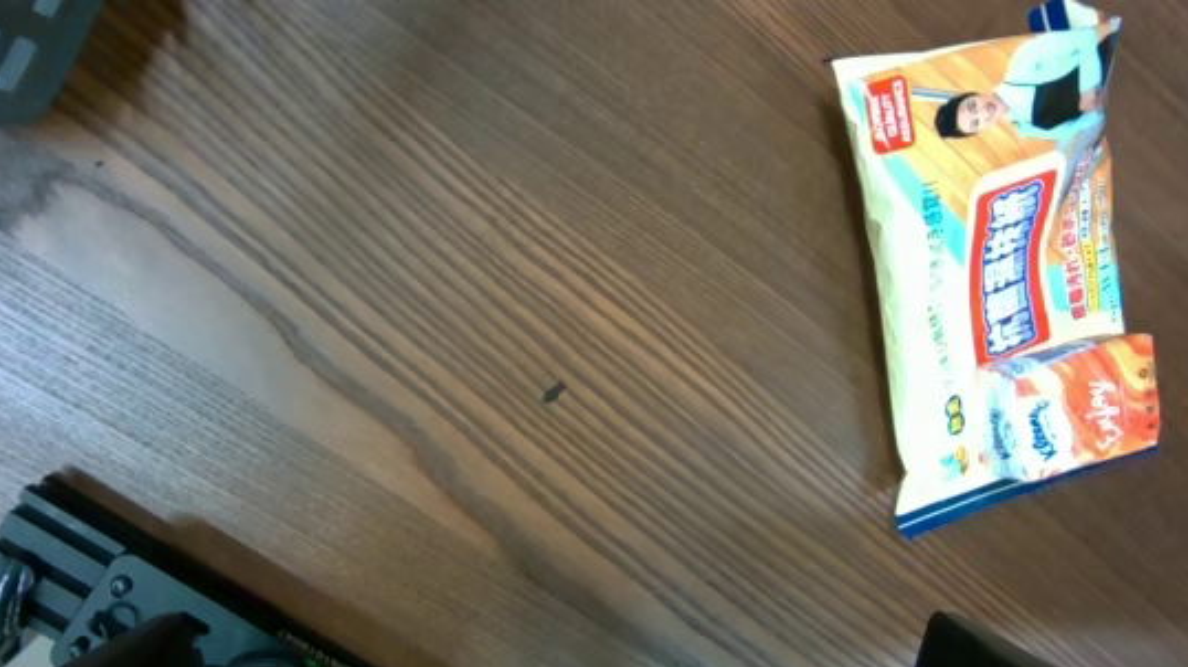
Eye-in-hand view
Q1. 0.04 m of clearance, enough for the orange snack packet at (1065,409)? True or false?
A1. false

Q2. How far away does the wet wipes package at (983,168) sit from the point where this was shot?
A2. 0.294 m

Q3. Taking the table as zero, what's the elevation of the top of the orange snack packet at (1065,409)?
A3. 0.052 m

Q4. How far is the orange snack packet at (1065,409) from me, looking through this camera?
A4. 0.314 m

